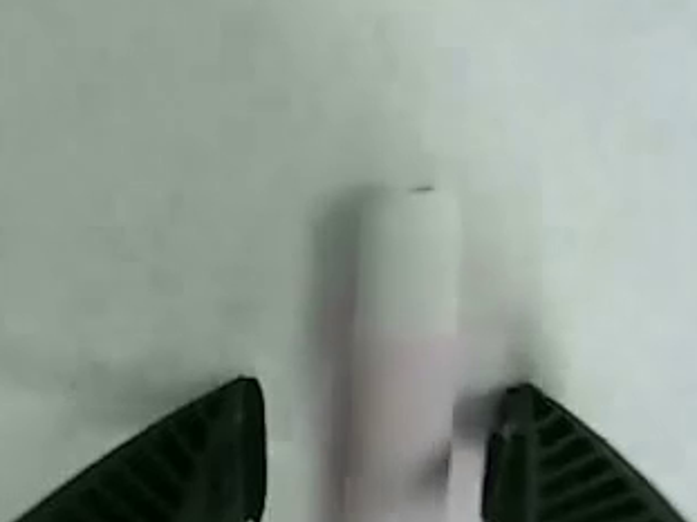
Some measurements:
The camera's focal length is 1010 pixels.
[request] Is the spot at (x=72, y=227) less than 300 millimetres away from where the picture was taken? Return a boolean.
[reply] True
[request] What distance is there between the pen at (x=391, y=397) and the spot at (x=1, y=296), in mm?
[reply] 64 millimetres
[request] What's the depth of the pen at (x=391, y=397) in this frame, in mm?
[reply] 160 millimetres
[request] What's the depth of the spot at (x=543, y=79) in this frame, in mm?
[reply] 159 millimetres
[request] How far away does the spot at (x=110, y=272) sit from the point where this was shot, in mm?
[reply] 161 millimetres
